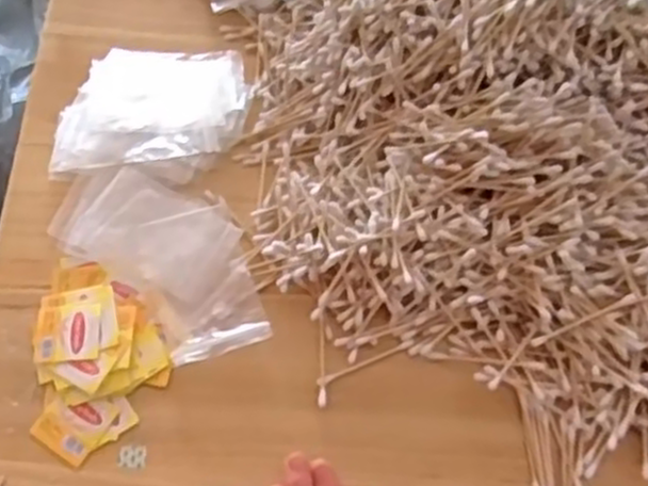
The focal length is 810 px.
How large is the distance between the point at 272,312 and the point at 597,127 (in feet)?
0.799

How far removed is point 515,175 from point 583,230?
53mm

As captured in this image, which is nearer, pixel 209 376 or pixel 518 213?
pixel 209 376

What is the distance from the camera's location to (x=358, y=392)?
52.2cm

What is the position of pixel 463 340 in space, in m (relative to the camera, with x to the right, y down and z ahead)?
(0.084, 0.059, 0.538)

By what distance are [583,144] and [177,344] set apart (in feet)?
0.959

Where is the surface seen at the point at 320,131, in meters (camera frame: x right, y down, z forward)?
(-0.005, -0.082, 0.593)

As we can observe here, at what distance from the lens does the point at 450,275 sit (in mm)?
538

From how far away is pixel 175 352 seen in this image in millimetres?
510

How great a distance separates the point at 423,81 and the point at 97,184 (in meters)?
0.241

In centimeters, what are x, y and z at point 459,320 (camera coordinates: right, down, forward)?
(8.2, 4.7, 53.9)

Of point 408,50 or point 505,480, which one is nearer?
point 505,480

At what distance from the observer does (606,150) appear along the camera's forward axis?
55.2 cm

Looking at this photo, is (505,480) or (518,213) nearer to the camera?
(505,480)

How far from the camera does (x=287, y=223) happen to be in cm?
55.4

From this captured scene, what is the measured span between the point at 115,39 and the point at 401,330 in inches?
12.71

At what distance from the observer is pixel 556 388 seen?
0.528 metres

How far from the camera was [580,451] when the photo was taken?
20.29 inches

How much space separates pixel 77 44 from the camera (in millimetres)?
625

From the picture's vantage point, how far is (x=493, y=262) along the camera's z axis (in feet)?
1.768

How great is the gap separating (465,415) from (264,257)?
157 millimetres
